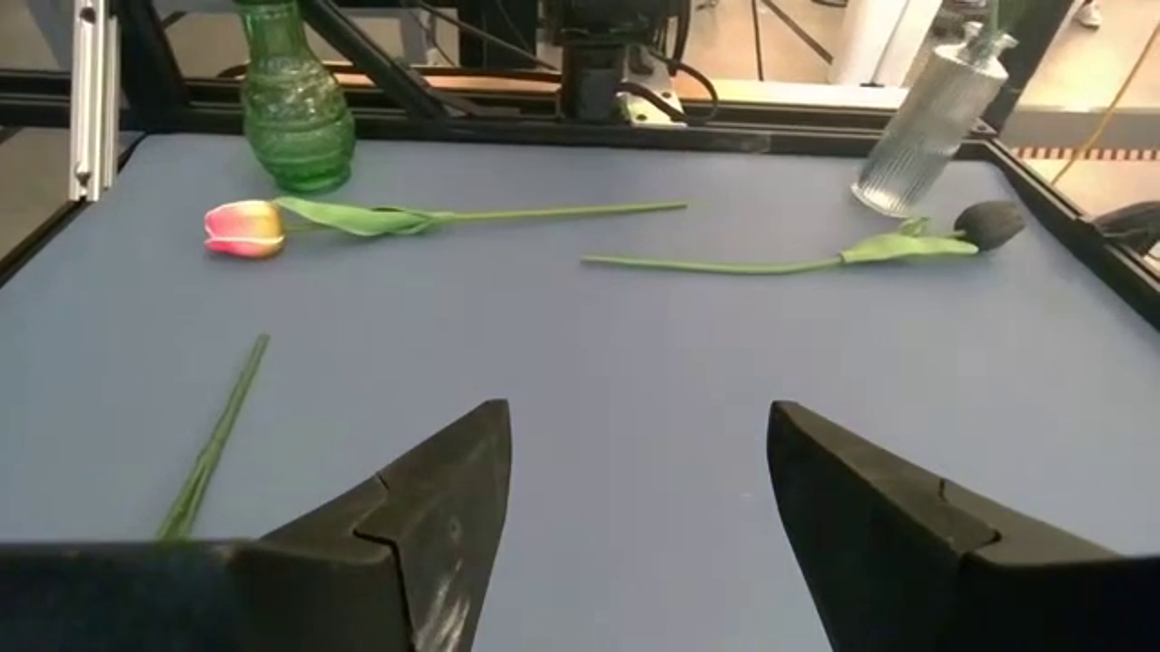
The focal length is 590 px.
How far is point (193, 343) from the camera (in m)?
0.320
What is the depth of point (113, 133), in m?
0.427
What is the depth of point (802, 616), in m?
0.237
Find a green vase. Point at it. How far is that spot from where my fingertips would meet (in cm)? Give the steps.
Where the fingertips would meet: at (644, 428), depth ≈ 10.9 cm
Green vase: at (298, 125), depth ≈ 39.7 cm
Ahead = object depth - fingertip depth = 39.7 - 10.9 = 28.8 cm
Right of the fingertips ≈ -20.9 cm
Down from the fingertips ≈ -15.7 cm
Distance = √(ahead² + right² + down²) = √(28.8² + (-20.9)² + (-15.7)²) = 38.9 cm
